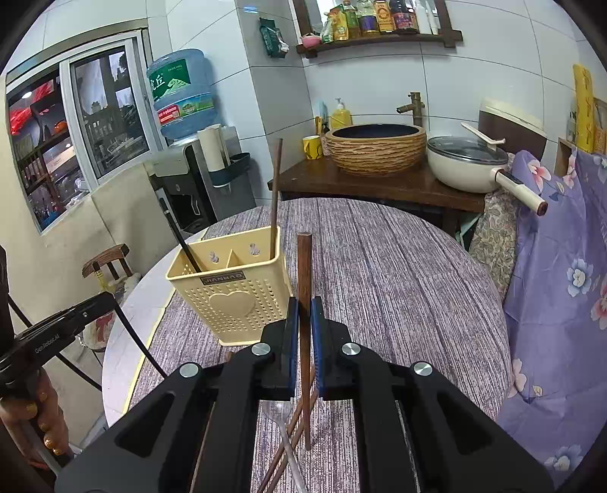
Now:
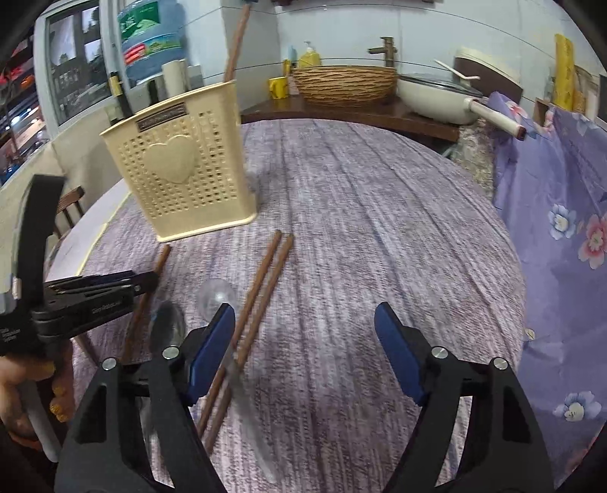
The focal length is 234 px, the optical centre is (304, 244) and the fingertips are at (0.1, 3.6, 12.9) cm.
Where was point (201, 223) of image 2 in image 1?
[257, 338]
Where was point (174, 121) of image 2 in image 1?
[235, 282]
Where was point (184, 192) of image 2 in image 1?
[245, 321]
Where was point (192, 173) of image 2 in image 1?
[251, 312]
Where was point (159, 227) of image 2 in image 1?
[221, 337]
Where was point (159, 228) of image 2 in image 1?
[221, 337]
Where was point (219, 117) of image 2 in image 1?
[272, 282]
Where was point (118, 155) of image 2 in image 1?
[185, 295]
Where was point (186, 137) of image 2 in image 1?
[245, 293]
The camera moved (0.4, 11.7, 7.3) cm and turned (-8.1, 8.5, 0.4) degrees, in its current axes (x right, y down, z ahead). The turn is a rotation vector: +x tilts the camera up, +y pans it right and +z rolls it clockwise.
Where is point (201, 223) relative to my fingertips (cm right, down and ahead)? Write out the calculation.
Match in image 1: (257, 338)
Lens distortion: too large to triangulate
Estimated depth ~ 25.1 cm
Right of the camera ~ -11.9 cm
Down from the camera ~ -2.5 cm
Offset = (right, down, depth) - fingertips = (-11.9, -2.5, 25.1) - (0.1, 3.6, 12.9) = (-12.0, -6.1, 12.2) cm
Between the fingers? no
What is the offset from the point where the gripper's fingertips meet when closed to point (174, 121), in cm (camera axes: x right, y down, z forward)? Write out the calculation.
Match in image 1: (235, 282)
Lens distortion: too large to triangulate
Estimated depth ~ 16.3 cm
Right of the camera ~ -11.5 cm
Down from the camera ~ -10.9 cm
Offset = (right, down, depth) - fingertips = (-11.5, -10.9, 16.3) - (0.1, 3.6, 12.9) = (-11.6, -14.5, 3.4) cm
Between the fingers? no
